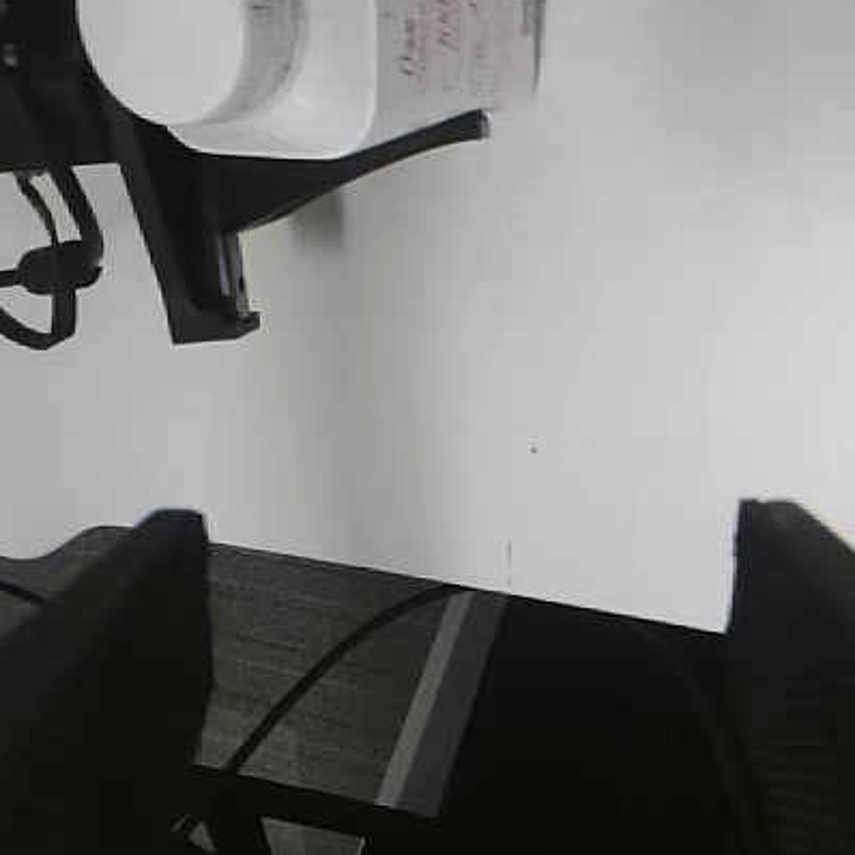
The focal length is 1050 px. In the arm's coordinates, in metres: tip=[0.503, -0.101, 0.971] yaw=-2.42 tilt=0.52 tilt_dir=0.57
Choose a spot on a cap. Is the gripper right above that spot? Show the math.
Cap: at (200, 16)
Where the gripper would land: (811, 240)
Error right in the picture ~ -0.086 m
Error up in the picture ~ 0.058 m
Picture right, in the arm's axes = (cos(yaw), sin(yaw)) = (cos(-2.42), sin(-2.42)) = (-0.751, -0.661)
Picture up, in the arm's axes = (-sin(yaw), cos(yaw)) = (0.661, -0.751)
Move = error right * picture right + error up * picture up = -0.086 * (-0.751, -0.661) + 0.058 * (0.661, -0.751) = (0.103, 0.013) m
Goal = tip + move = (0.503, -0.101) + (0.103, 0.013) = (0.606, -0.088) m
Distance to move = sqrt(0.103**2 + 0.013**2) = 0.104 m
Lined up (within 0.02 m)? 0.104 >= 0.02, so no
